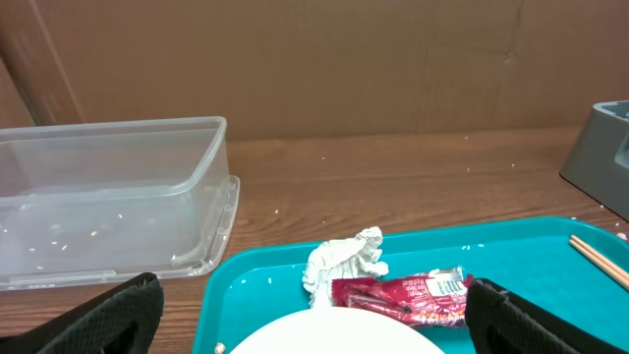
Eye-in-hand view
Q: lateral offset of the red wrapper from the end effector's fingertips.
9.1 cm to the right

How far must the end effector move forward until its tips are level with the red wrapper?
12.9 cm

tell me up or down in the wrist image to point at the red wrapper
Down

